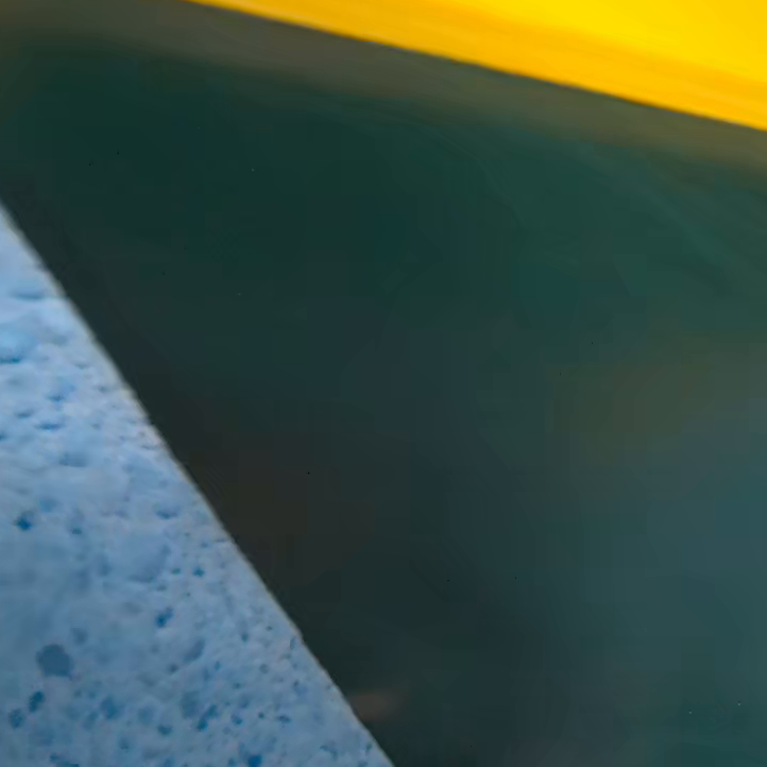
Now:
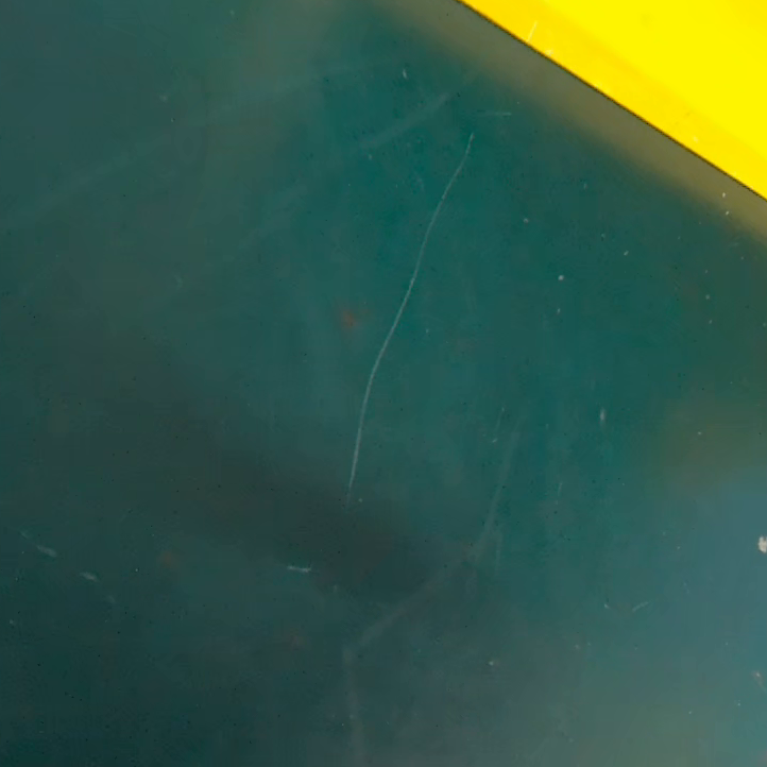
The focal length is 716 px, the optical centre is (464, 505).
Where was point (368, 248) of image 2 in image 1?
out of view
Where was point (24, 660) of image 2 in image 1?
out of view
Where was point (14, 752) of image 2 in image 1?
out of view
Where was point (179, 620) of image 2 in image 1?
out of view
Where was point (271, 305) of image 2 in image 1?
out of view
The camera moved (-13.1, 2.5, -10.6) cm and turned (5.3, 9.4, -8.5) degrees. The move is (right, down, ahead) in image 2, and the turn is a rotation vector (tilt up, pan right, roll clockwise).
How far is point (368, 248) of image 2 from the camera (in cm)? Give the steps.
Match in image 1: out of view, so can't triangulate
Estimated depth ~ 14.4 cm
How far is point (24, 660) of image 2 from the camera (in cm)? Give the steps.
Match in image 1: out of view, so can't triangulate
Estimated depth ~ 10.1 cm
